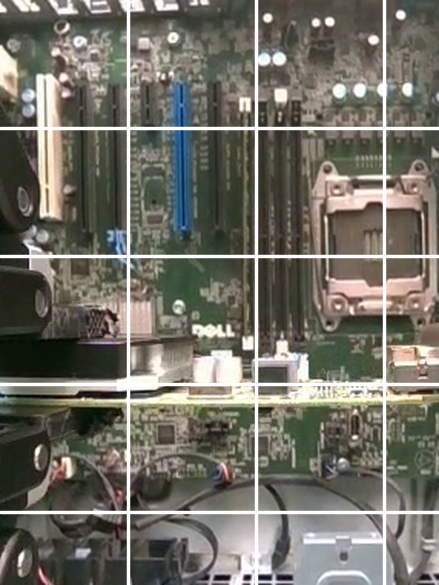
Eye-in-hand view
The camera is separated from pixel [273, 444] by 14.5 inches.
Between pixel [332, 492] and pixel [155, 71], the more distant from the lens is pixel [155, 71].
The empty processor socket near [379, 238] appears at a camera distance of 14.3 inches.
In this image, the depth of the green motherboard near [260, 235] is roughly 14.6 inches.
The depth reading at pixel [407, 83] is 14.2 inches.
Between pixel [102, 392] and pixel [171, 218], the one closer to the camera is pixel [102, 392].
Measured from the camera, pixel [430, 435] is 14.1 inches away.
